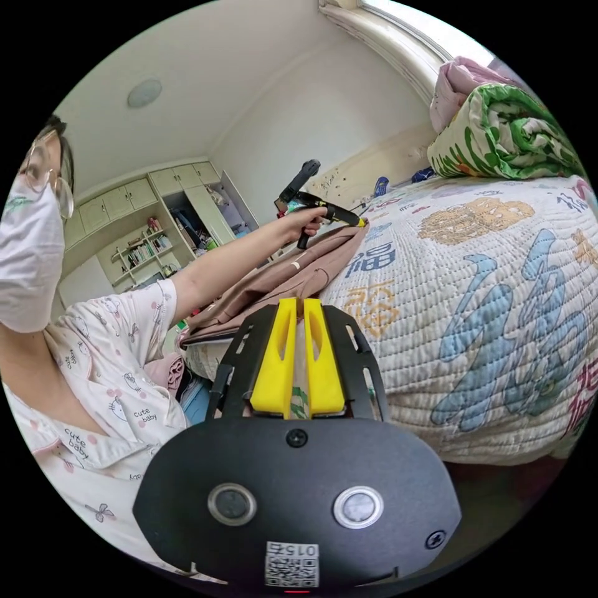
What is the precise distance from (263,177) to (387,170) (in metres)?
2.29

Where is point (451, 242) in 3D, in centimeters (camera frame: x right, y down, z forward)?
(20.6, -8.3, 17.4)

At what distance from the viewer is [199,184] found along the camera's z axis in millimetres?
2896

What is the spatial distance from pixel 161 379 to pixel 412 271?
1108mm

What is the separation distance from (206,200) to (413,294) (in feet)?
13.67

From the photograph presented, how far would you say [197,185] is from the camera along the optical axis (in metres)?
2.86

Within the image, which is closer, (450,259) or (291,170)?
(450,259)

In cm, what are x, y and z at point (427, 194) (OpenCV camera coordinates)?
(53.7, -45.4, 53.1)

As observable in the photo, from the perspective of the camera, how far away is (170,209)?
272.1 cm

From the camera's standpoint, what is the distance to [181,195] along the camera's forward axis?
2702 millimetres

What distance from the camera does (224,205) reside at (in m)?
3.52

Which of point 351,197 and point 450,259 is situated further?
point 351,197

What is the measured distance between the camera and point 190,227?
2907 mm

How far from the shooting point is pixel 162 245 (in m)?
2.83

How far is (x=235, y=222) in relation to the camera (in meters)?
3.77

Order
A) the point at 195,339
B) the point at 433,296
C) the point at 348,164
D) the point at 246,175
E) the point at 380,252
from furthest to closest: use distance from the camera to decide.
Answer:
the point at 246,175
the point at 348,164
the point at 195,339
the point at 380,252
the point at 433,296

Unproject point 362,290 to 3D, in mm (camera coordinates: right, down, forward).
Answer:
(82, -17, 219)

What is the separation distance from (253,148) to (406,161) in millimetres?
2768

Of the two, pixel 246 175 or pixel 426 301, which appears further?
pixel 246 175

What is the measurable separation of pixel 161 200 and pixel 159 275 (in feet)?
4.80

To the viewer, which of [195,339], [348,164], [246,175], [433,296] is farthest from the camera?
[246,175]

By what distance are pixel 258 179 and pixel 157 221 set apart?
231.1 centimetres

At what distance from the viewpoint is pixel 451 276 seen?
0.446 ft
